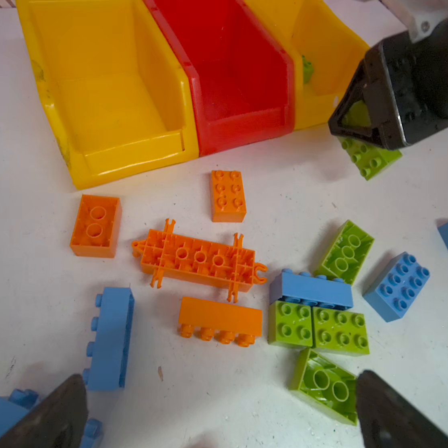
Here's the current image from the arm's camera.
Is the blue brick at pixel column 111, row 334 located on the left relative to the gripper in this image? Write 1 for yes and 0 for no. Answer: 1
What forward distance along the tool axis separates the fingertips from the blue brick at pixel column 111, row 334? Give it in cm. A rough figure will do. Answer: 8 cm
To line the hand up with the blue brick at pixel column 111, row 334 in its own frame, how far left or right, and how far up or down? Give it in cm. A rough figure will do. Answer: 7 cm left, 5 cm down
